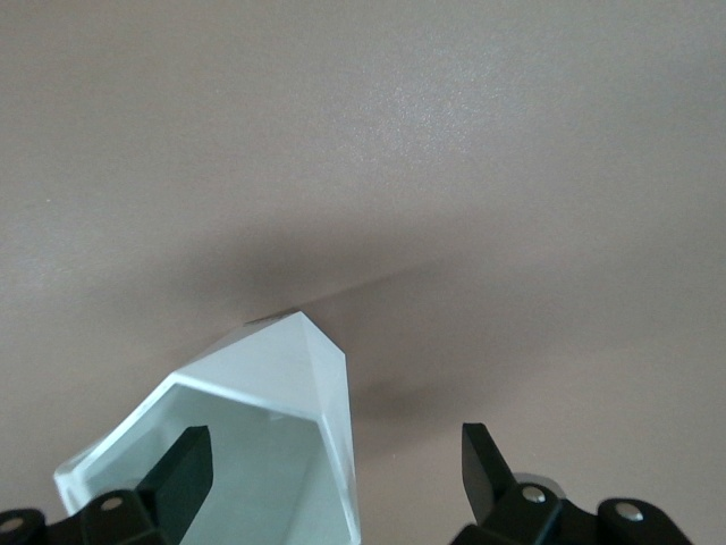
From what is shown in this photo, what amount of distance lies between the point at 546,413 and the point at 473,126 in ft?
0.509

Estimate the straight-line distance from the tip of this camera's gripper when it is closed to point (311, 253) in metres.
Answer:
0.091

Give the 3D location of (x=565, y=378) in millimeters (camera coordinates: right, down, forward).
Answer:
(106, 55, 232)

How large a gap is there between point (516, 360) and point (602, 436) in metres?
0.067

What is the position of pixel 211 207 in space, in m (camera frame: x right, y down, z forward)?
(-0.076, -0.033, 0.216)

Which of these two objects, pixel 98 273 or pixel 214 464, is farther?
pixel 98 273

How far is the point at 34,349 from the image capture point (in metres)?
0.231

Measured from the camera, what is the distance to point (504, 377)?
0.761 ft

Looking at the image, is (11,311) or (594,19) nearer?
(594,19)

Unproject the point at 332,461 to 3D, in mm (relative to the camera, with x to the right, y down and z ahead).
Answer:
(-10, 58, 136)

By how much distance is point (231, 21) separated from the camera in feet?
0.649

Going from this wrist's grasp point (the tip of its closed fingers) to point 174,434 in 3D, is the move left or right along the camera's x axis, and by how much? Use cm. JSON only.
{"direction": "left", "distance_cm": 6.5}

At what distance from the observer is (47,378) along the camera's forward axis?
0.234 meters

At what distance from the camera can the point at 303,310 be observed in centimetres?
22.6

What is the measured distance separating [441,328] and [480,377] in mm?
35

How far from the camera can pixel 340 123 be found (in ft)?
0.681

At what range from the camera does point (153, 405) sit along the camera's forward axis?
151mm

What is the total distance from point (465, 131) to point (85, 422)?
253mm

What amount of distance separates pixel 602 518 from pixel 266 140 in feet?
0.630

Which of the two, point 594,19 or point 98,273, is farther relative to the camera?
point 98,273

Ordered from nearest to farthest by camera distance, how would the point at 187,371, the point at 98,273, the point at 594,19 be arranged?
the point at 187,371 → the point at 594,19 → the point at 98,273

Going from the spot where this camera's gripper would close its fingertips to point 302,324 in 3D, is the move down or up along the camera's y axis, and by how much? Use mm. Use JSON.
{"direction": "up", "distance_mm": 36}

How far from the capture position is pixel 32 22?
0.651 ft

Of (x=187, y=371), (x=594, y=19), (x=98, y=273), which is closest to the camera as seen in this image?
(x=187, y=371)

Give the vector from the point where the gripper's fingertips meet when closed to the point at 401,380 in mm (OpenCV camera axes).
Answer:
(29, -3, 69)

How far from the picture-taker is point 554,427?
237 mm

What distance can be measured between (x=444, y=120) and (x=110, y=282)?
0.608ft
